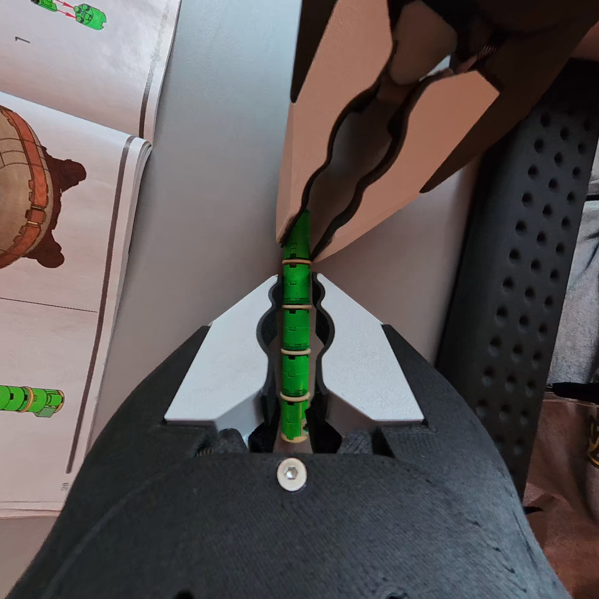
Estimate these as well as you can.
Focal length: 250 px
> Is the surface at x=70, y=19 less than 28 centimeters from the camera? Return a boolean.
True
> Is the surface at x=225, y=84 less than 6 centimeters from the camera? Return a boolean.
False
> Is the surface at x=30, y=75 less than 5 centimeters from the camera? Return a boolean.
False
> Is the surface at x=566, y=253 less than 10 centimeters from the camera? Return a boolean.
False
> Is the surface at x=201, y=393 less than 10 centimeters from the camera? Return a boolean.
True
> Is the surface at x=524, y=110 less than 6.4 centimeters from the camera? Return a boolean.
False
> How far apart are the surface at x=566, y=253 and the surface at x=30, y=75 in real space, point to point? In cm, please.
35.1
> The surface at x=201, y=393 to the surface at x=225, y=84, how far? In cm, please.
16.9
